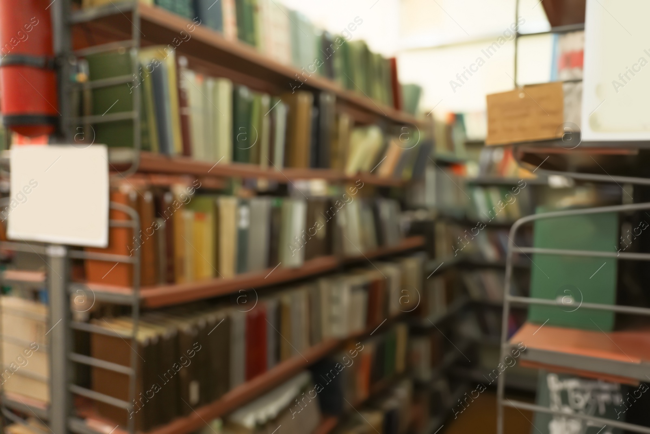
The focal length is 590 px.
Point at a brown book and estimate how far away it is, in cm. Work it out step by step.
Position in the image: (184, 110)
Edge pixels: (177, 57), (188, 156)
Span in the image = √((188 - 177)² + (156 - 57)²) = 100 px
Physical span ≈ 23.7 cm
Distance from the camera = focal length × physical span / span in the image = 590 × 23.7 / 100 = 139.8 cm
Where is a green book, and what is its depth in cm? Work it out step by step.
Position in the image: (575, 271)
Edge pixels: (570, 326), (581, 214)
Span in the image = √((581 - 570)² + (326 - 214)²) = 113 px
Physical span ≈ 20.9 cm
Distance from the camera = focal length × physical span / span in the image = 590 × 20.9 / 113 = 109.1 cm
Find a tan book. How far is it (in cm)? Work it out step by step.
Position in the image: (174, 88)
Edge pixels: (158, 45), (181, 153)
Span in the image = √((181 - 158)² + (153 - 45)²) = 110 px
Physical span ≈ 25.6 cm
Distance from the camera = focal length × physical span / span in the image = 590 × 25.6 / 110 = 137.3 cm
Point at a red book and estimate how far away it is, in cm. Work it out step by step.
Position in the image: (255, 343)
Edge pixels: (254, 377), (257, 307)
Span in the image = √((257 - 254)² + (377 - 307)²) = 70 px
Physical span ≈ 19.4 cm
Distance from the camera = focal length × physical span / span in the image = 590 × 19.4 / 70 = 163.5 cm
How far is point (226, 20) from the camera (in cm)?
154.9
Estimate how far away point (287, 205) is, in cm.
175.1
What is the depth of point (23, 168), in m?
1.372
